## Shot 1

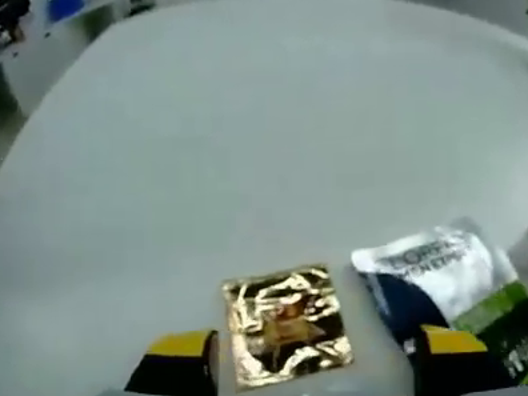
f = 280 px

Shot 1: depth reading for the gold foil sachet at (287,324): 14.5 centimeters.
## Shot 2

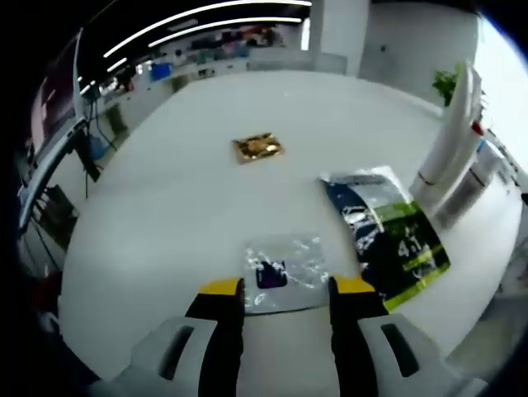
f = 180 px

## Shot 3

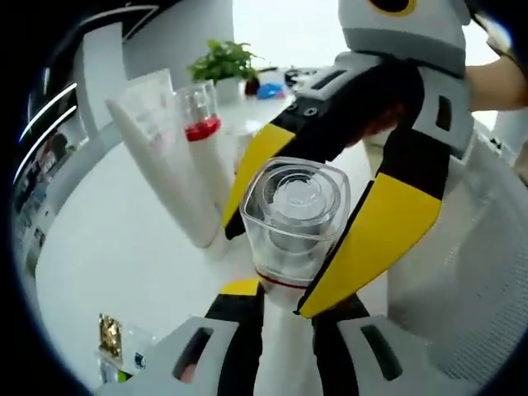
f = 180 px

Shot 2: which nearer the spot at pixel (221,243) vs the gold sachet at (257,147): The spot at pixel (221,243).
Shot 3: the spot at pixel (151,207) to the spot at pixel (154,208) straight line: 1.0 centimeters.
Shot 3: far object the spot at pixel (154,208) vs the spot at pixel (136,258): The spot at pixel (154,208).
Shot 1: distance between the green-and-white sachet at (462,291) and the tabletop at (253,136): 20.5 centimeters.
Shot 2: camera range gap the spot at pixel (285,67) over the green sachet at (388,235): 71.0 centimeters.
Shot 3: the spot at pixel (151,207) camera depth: 24.8 centimeters.
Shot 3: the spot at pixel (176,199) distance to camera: 11.1 centimeters.
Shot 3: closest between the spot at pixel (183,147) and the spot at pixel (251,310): The spot at pixel (251,310).
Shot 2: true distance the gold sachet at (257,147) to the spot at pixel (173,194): 12.8 centimeters.
